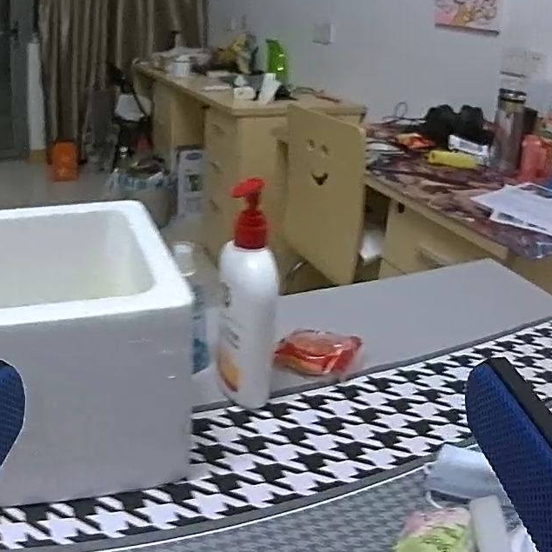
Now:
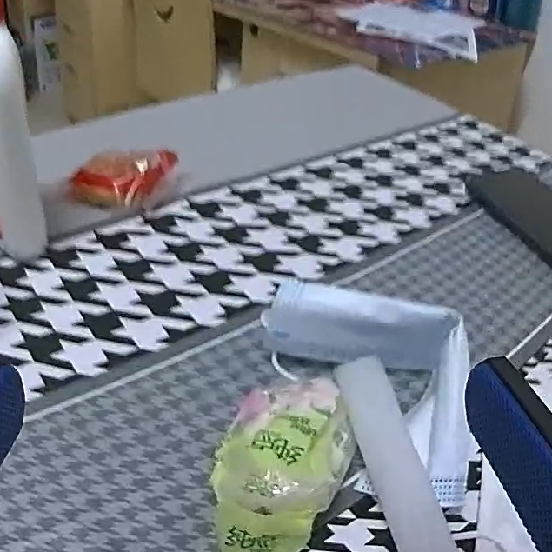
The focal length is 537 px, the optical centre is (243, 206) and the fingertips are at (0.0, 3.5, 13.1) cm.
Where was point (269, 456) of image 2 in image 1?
[432, 547]
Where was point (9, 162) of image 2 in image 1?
[259, 345]
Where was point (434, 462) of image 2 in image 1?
out of view
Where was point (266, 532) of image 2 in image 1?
out of view
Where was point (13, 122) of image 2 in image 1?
[269, 317]
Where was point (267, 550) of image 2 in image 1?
out of view
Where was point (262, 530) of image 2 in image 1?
out of view
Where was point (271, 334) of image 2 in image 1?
[430, 478]
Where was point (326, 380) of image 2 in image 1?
[462, 508]
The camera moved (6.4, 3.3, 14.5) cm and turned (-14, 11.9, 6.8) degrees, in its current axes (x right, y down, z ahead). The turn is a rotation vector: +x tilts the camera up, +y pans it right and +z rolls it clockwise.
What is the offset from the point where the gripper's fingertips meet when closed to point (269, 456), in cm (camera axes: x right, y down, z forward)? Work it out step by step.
Match in image 1: (432, 547)
Lens distortion: too large to triangulate
Depth ≈ 18.1 cm
Right of the camera ≈ 1.0 cm
Down from the camera ≈ 9.2 cm
Offset = (right, down, depth) - fingertips = (1.0, 9.2, 18.1) - (0.0, 3.5, 13.1) = (1.0, 5.7, 5.0) cm
If I closed now, would that point be between the fingertips? no
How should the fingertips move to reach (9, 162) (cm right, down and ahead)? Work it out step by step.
Match in image 1: (259, 345)
Lens distortion: too large to triangulate
Depth ≈ 28.5 cm
Right of the camera ≈ -13.3 cm
Down from the camera ≈ -2.5 cm
Offset = (right, down, depth) - fingertips = (-13.3, -2.5, 28.5) - (0.0, 3.5, 13.1) = (-13.3, -6.0, 15.4) cm
If I closed now, would that point be between the fingertips? no
